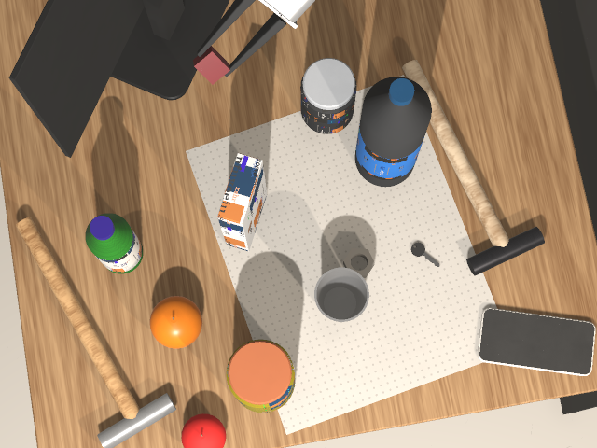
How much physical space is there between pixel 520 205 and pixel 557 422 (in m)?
1.00

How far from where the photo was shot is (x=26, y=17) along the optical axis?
1822 millimetres

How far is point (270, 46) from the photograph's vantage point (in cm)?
181.1

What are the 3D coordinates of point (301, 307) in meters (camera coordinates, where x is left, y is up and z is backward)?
(-0.005, -0.118, -1.729)

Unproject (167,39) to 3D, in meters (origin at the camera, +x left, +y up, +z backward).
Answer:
(0.193, 0.272, -1.801)

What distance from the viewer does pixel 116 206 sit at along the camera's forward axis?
176.1 centimetres

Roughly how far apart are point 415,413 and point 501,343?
155 mm

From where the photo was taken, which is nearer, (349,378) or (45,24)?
(45,24)

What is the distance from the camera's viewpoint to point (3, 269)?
2.69 metres

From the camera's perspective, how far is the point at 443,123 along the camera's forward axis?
1758mm

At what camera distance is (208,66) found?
1.57m

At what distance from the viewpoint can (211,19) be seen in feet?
5.94

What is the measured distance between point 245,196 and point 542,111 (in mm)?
498

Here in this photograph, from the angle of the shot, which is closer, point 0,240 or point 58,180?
point 58,180

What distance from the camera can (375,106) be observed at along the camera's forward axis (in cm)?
151.9

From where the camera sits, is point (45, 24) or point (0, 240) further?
point (0, 240)

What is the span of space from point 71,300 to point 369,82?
1.755ft
